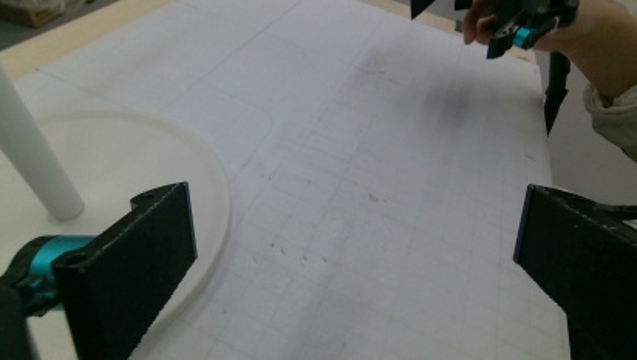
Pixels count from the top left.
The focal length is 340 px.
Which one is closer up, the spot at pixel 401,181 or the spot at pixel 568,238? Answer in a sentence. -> The nearer one is the spot at pixel 568,238.
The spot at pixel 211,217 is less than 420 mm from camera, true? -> yes
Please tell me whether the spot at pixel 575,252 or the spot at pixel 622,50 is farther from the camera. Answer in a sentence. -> I'd go with the spot at pixel 622,50.
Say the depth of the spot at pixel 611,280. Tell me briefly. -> About 64 mm.
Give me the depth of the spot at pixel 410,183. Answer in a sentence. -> The spot at pixel 410,183 sits about 308 mm away.
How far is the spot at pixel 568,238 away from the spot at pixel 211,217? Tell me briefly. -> About 211 mm apart.
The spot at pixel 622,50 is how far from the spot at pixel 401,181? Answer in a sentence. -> I get 279 mm.
